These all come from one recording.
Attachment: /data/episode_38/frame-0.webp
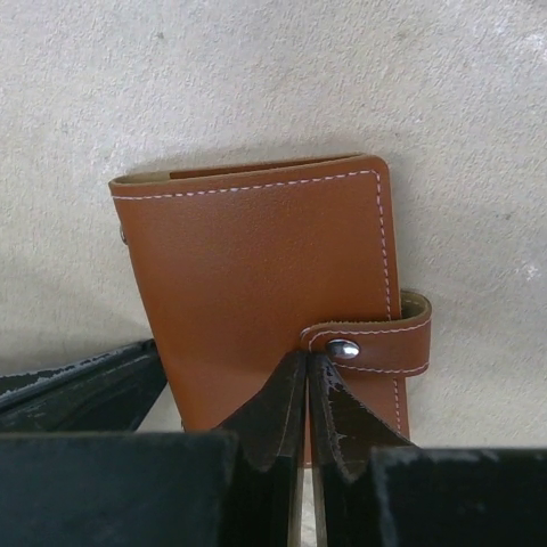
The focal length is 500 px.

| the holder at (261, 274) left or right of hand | Left. |
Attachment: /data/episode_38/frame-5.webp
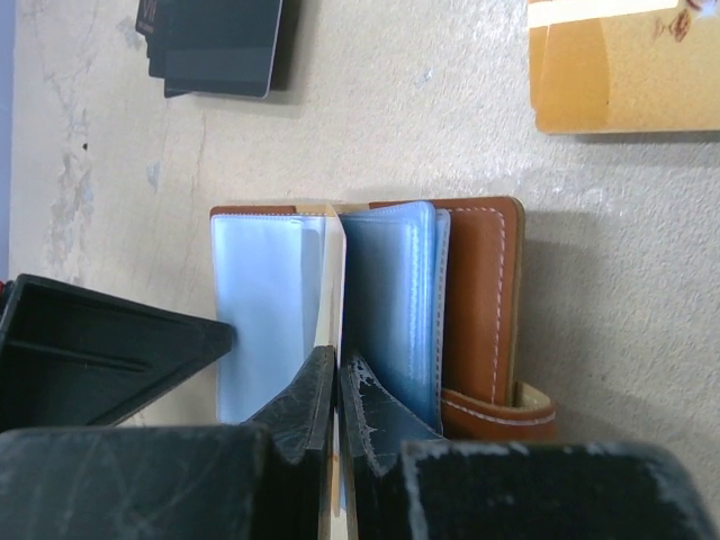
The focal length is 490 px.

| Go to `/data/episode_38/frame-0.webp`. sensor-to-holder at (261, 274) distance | 5.5 inches. |
